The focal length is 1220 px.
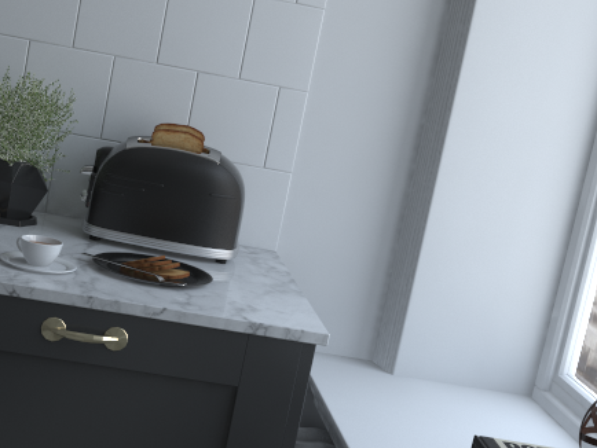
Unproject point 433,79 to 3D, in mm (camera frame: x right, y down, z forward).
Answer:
(274, -294, 2497)

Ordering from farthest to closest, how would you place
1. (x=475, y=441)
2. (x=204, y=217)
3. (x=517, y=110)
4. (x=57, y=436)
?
(x=517, y=110) → (x=204, y=217) → (x=57, y=436) → (x=475, y=441)

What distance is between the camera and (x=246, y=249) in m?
2.47

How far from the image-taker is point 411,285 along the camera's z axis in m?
2.48

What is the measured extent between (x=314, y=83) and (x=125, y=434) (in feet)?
2.90

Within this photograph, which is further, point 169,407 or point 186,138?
point 186,138

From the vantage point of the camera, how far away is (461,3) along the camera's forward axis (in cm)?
243

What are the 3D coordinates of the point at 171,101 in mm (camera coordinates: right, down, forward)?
(-254, -245, 2421)

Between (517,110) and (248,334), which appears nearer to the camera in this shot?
(248,334)

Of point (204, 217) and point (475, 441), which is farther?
point (204, 217)

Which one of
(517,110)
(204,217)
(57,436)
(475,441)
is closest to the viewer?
(475,441)

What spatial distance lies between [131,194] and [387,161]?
57 cm

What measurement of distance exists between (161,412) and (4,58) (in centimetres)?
85

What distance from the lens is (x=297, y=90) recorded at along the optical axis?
246cm

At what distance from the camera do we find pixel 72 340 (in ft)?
6.08

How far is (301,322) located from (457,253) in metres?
0.62

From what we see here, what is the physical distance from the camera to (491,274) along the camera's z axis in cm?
250

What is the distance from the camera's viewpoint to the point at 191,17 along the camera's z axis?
2.40m

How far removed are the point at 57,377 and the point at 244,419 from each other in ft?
0.99

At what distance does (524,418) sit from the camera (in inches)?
94.2

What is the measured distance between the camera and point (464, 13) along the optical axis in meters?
2.42

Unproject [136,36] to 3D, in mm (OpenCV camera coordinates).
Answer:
(-318, -369, 2389)

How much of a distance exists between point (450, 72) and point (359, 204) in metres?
0.32
